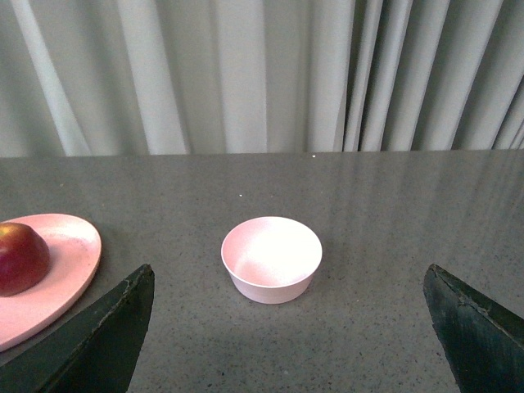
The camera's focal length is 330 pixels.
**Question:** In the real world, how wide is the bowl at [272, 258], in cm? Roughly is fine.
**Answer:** My estimate is 12 centimetres.

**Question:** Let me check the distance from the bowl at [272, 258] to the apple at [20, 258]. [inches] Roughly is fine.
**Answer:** About 12 inches apart.

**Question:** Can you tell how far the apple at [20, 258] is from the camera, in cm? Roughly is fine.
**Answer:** That's 38 centimetres.

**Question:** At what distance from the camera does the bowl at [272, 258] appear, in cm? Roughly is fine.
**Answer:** Somewhere near 44 centimetres.

